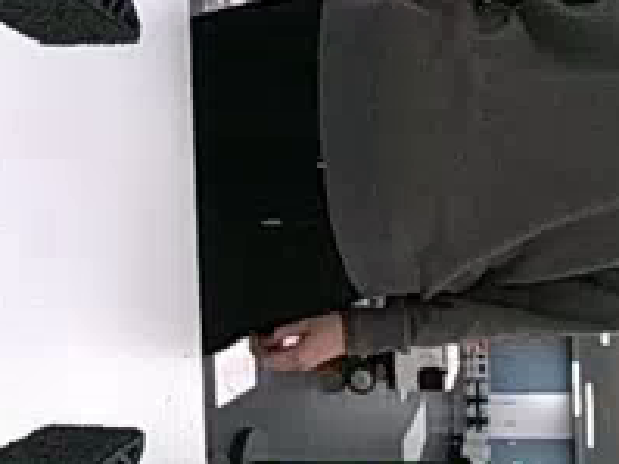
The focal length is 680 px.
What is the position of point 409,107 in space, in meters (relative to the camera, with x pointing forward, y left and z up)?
(0.720, -0.109, 0.134)

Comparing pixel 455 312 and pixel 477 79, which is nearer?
pixel 477 79

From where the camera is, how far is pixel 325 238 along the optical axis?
0.765 meters

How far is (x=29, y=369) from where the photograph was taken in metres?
0.417

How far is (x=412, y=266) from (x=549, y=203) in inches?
6.55

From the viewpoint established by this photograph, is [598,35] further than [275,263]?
No

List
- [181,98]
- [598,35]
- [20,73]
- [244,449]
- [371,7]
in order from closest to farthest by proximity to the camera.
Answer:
[20,73] < [181,98] < [598,35] < [371,7] < [244,449]

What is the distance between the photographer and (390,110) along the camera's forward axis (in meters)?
0.725

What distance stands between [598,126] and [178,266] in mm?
448

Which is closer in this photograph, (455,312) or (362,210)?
(362,210)

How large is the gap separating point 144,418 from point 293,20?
0.463 metres

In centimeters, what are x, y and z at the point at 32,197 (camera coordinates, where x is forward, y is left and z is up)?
(42.5, 16.3, 2.0)

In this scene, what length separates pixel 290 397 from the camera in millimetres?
3313

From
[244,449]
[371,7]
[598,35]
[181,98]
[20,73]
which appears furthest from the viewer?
[244,449]

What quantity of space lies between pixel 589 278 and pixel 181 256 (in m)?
0.480

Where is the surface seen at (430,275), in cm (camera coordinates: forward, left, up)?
(76.1, -14.0, -5.0)

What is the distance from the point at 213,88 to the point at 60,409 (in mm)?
422

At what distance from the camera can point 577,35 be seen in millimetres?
697

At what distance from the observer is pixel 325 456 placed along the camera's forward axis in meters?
3.877

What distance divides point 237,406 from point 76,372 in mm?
2304

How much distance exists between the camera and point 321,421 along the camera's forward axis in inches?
151.02

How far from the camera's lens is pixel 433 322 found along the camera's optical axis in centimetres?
82.6

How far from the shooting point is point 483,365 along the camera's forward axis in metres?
13.364
